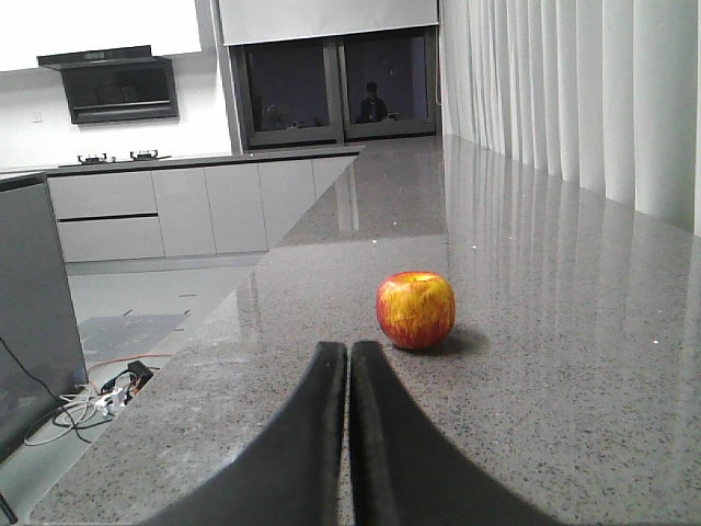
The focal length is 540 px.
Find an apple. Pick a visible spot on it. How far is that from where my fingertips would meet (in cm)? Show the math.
Where the fingertips would meet: pixel (349, 380), depth ≈ 12.0 cm
Apple: pixel (415, 310), depth ≈ 46.6 cm
Forward = object depth − fingertip depth = 46.6 − 12.0 = 34.6 cm
Right of the fingertips ≈ 5.7 cm
Down from the fingertips ≈ 2.6 cm
Distance = √(forward² + right² + down²) = √(34.6² + 5.7² + 2.6²) = 35.2 cm
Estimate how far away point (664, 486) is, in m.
0.296
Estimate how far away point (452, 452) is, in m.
0.077
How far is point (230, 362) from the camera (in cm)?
50.3
